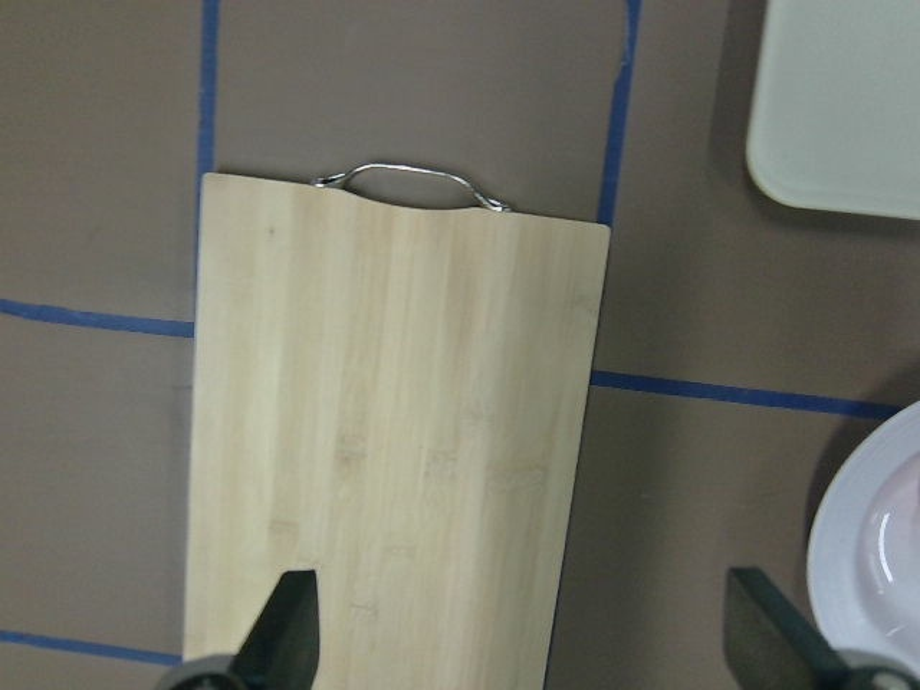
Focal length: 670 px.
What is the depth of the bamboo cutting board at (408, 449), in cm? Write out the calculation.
Actual size ≈ 24.3 cm
Endpoints: (194, 421), (573, 472)
Size in the image = √((573 - 194)² + (472 - 421)²) = 382 px
Distance = focal length × actual size / size in the image = 670 × 24.3 / 382 = 42.6 cm
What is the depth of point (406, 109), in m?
0.396
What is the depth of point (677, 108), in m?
0.390
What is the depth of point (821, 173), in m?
0.389
